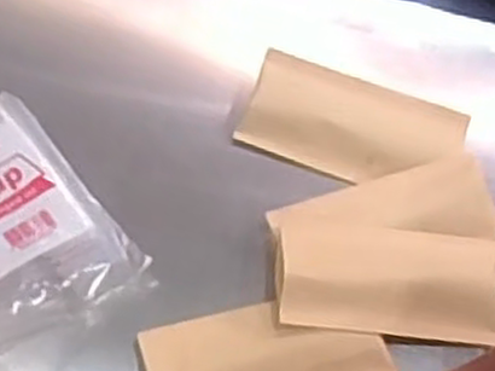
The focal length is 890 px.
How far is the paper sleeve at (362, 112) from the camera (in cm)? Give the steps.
Endpoints: (256, 79), (463, 149)
Physical span ≈ 16.1 cm
Span in the image = sqrt((463 - 256)^2 + (149 - 79)^2) = 219 px
Distance from the camera = focal length * physical span / span in the image = 890 * 16.1 / 219 = 65.4 cm
